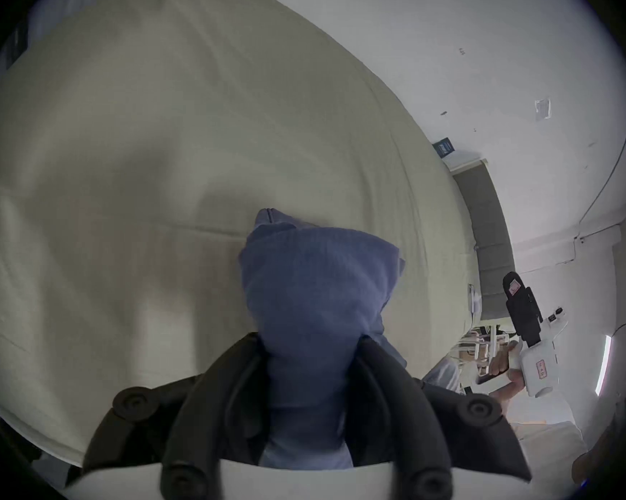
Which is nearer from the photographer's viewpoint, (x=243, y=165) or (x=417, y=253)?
(x=243, y=165)

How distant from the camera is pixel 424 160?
27.01 inches

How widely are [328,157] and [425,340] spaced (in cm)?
43.0

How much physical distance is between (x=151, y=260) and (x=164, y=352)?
62 mm

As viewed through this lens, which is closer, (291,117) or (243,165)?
(243,165)

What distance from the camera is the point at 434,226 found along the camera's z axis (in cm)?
54.2

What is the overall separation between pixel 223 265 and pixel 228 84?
8.15 inches

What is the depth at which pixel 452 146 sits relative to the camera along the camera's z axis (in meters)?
1.134

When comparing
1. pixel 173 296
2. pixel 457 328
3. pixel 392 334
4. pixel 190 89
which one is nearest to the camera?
pixel 173 296

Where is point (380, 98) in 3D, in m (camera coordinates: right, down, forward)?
(0.231, -0.514, 0.548)

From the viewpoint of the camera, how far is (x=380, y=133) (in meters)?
0.419

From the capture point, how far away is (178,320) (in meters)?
0.114

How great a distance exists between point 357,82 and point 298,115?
1.296ft

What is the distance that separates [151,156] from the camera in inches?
4.65

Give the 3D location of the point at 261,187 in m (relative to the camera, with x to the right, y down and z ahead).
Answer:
(-0.049, -0.060, 0.184)

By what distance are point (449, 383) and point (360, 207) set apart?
67.3cm

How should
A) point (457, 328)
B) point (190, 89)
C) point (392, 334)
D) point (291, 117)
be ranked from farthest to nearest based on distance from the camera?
point (457, 328) → point (392, 334) → point (291, 117) → point (190, 89)

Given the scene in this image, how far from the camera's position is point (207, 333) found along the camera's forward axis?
126mm

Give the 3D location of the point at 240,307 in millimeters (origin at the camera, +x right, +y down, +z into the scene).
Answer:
(-56, 45, 149)

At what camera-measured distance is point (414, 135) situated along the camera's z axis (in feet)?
2.373

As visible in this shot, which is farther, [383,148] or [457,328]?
[457,328]

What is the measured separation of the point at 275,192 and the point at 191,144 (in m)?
0.093

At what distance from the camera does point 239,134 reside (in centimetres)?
17.4
